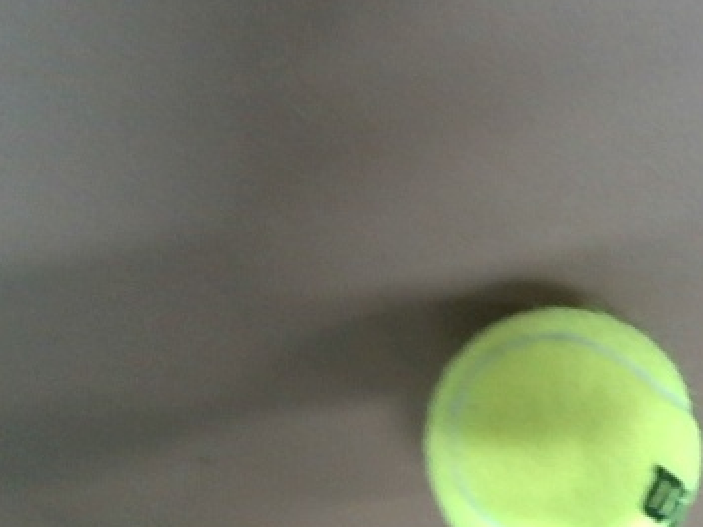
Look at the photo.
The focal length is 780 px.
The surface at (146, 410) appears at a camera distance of 9.1 inches.
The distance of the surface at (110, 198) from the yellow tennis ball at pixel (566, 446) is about 4.9 inches.
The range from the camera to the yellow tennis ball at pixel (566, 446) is 6.5 inches.
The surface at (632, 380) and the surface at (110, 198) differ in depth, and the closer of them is the surface at (632, 380).
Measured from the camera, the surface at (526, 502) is 6.6 inches away.
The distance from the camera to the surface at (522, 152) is 7.4 inches.
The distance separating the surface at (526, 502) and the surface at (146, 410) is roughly 4.6 inches.
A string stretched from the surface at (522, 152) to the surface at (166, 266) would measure 3.8 inches.
